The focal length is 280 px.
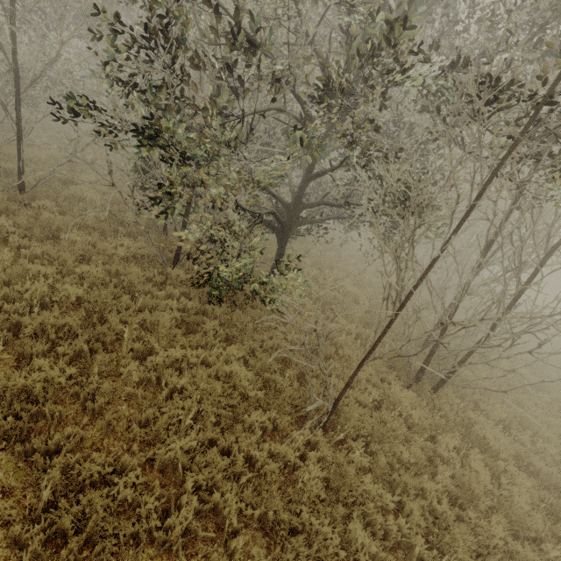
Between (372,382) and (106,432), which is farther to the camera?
(372,382)

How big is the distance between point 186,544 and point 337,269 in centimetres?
1236

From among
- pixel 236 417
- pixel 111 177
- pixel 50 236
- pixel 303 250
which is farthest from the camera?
pixel 303 250

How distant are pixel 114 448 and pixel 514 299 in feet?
27.2

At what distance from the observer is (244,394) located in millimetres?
5523

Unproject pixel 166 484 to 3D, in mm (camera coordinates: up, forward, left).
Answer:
(-2784, 3832, 1563)

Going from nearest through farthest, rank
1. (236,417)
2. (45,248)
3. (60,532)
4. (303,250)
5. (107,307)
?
(60,532) → (236,417) → (107,307) → (45,248) → (303,250)

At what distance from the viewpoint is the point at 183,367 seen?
17.3ft

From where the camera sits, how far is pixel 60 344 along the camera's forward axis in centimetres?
506

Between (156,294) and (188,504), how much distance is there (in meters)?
4.75

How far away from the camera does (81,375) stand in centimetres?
470

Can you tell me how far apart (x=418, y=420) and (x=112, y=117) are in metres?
8.58

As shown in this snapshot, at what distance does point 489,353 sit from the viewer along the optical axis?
39.8ft

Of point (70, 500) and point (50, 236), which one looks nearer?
point (70, 500)

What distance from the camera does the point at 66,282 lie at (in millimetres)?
6023

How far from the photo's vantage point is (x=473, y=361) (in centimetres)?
1055

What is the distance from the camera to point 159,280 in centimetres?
757

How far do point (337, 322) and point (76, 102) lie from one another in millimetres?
8367

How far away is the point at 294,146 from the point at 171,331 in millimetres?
4601

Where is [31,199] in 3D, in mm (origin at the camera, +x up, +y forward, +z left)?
(2651, 9172, 8154)

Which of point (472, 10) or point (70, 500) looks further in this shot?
point (472, 10)

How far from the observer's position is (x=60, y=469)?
10.9 feet

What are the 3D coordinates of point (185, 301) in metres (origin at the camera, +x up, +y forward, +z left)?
(-0.53, 6.91, 2.34)
